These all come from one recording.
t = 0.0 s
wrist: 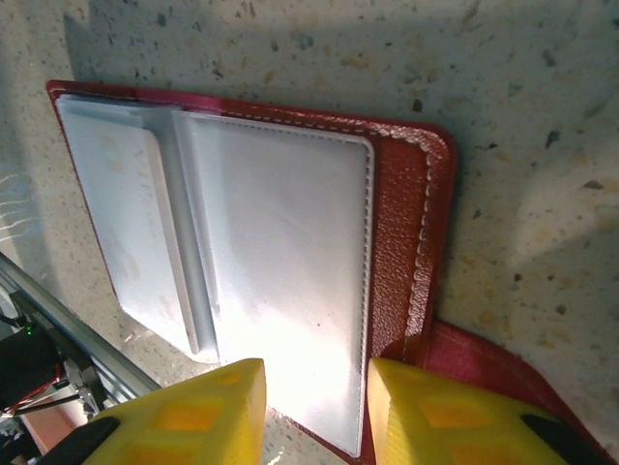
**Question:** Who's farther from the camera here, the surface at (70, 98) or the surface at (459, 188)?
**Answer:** The surface at (70, 98).

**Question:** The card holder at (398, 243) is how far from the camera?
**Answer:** 3 in.

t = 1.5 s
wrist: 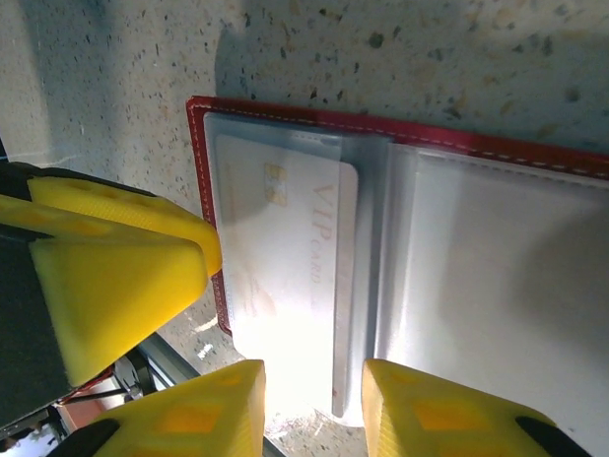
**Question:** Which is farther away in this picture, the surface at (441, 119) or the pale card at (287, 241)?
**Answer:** The pale card at (287, 241).

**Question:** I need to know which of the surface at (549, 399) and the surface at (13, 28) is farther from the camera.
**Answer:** The surface at (13, 28).

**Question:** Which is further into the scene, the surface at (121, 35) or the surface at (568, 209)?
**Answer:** The surface at (121, 35).

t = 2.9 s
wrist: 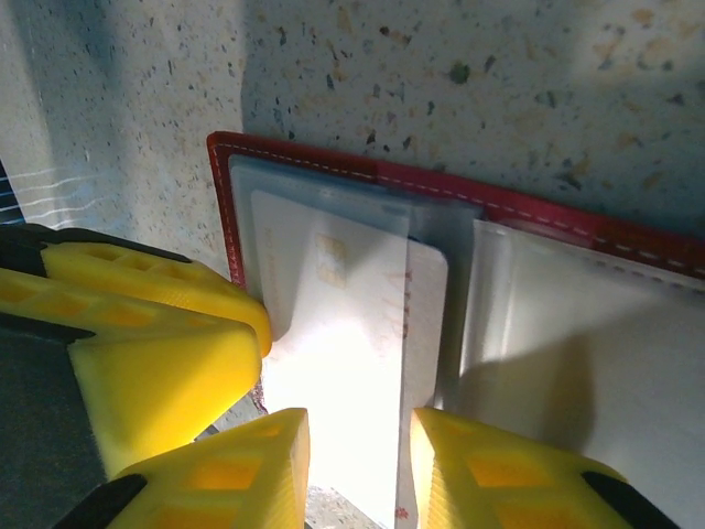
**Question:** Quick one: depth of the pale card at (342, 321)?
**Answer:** 4 in.

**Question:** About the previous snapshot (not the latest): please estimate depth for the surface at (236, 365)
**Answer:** 3 in.

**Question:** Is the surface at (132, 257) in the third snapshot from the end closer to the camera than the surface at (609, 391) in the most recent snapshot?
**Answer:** No.

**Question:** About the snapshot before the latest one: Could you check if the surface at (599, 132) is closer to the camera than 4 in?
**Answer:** Yes.

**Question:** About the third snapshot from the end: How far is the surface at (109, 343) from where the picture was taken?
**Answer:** 11 in.

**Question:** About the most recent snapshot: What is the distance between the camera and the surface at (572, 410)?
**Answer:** 3 in.

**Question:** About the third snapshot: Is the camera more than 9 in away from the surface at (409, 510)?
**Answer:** No.

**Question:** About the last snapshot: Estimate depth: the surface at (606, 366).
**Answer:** 3 in.

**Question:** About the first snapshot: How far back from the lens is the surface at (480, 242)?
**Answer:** 3 in.

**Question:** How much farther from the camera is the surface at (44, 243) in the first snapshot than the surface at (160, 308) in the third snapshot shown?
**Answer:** 7 in.

